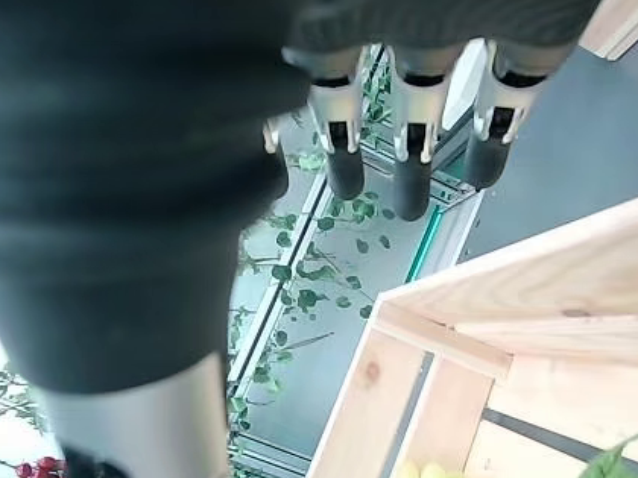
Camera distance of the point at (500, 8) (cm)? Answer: That's 7.8 cm.
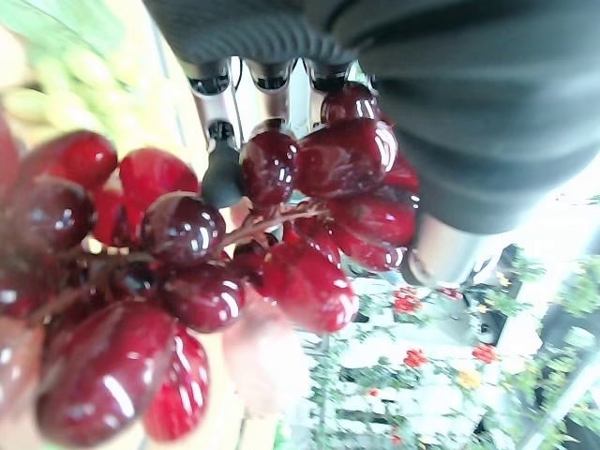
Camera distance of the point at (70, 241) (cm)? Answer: That's 9.3 cm.
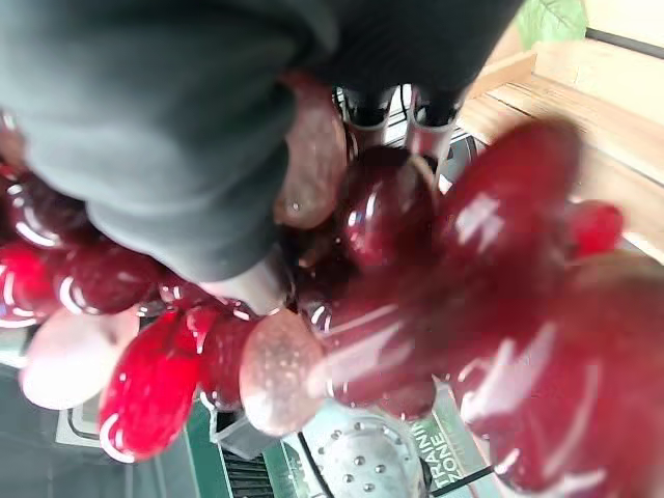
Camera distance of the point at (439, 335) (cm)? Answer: That's 7.3 cm.
